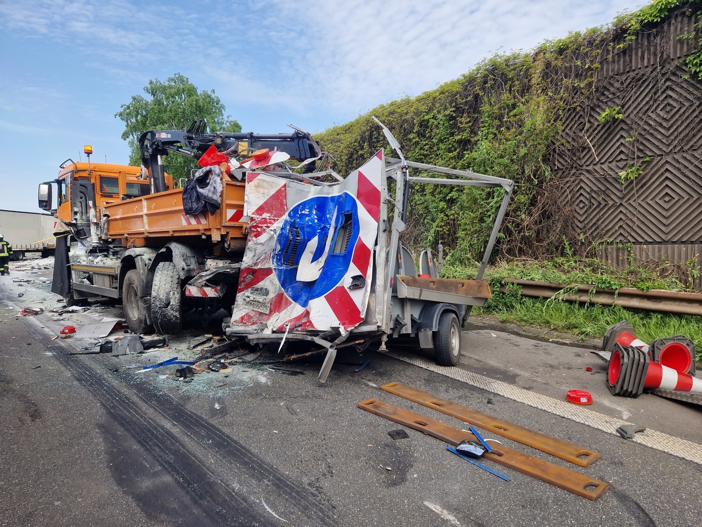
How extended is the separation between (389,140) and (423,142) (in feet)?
20.3

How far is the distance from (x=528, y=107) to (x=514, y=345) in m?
4.87

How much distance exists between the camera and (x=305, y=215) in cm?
509

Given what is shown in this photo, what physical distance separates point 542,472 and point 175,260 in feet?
16.5

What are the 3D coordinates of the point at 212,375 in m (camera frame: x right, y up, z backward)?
(-1.44, -1.17, -4.56)

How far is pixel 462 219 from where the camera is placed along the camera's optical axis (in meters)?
9.02

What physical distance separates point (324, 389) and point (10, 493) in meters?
2.34

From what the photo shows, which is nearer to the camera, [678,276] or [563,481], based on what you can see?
[563,481]

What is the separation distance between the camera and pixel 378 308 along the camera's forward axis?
413 centimetres

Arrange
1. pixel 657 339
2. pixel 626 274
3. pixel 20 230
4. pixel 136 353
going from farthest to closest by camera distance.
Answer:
pixel 20 230 → pixel 626 274 → pixel 136 353 → pixel 657 339

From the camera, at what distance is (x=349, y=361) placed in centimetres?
500

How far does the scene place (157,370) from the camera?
15.8ft

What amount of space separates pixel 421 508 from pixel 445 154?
844 cm

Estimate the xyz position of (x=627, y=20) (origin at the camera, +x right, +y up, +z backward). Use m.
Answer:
(4.47, 3.92, -7.07)

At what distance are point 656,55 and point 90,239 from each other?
10.9 metres

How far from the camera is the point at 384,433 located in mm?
3207

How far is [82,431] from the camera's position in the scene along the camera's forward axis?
3248 mm

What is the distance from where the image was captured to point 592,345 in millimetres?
5777

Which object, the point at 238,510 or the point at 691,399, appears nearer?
the point at 238,510

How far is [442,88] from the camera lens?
10.1 m

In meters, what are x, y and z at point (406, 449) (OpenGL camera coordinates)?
(0.38, -1.26, -2.96)

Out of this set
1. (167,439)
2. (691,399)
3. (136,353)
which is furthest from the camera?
(136,353)

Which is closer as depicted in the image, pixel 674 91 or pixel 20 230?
pixel 674 91
